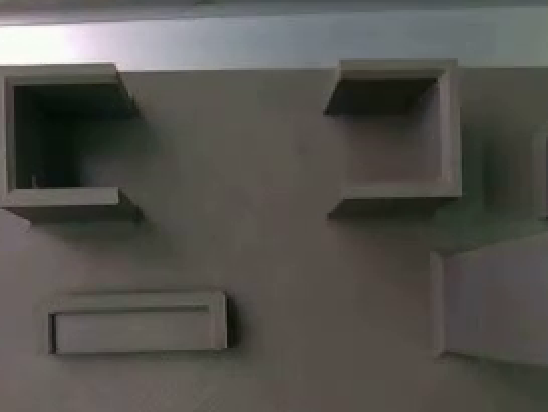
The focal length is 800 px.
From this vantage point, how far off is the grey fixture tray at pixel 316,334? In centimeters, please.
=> 25.2
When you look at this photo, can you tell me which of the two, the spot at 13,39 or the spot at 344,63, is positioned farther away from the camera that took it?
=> spot at 13,39
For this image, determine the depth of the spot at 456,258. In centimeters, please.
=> 24.0
